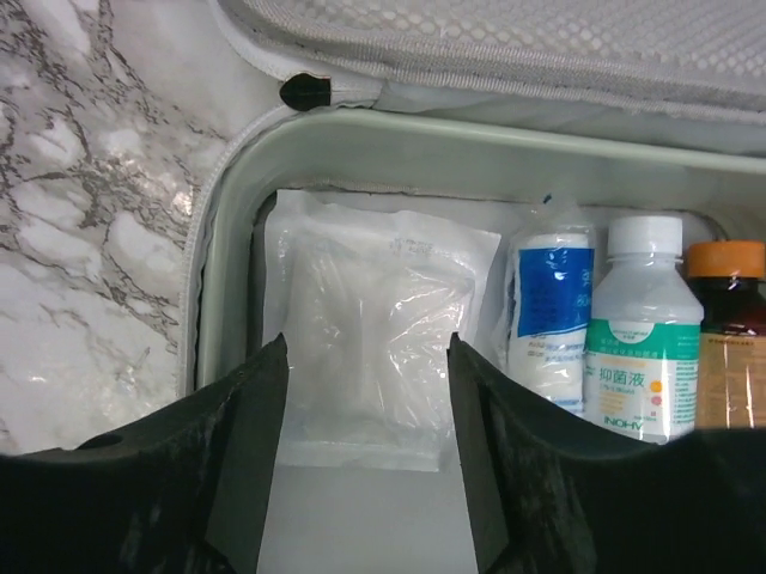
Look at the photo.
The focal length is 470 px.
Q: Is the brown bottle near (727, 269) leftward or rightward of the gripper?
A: Right
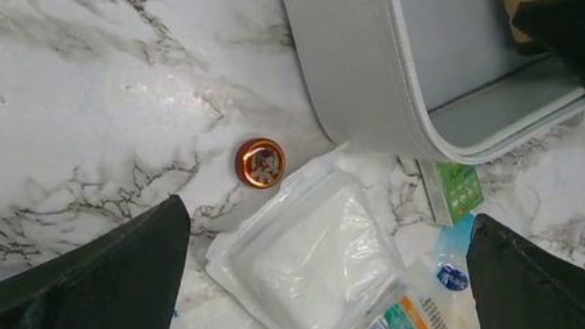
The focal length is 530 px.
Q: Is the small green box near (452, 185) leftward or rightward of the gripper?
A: Right
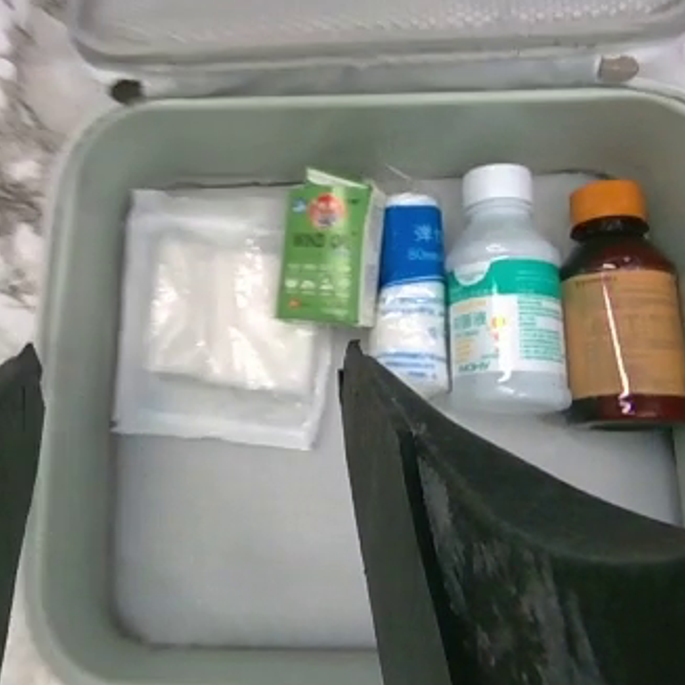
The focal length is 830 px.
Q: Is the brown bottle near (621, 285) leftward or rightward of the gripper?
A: Right
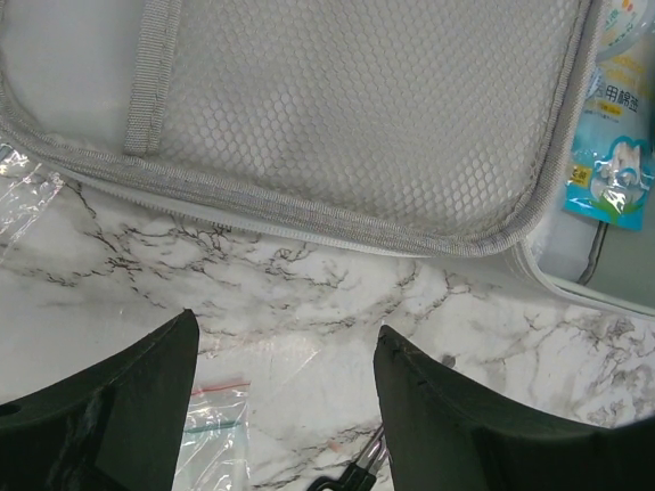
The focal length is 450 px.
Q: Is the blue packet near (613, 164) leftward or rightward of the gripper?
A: Right
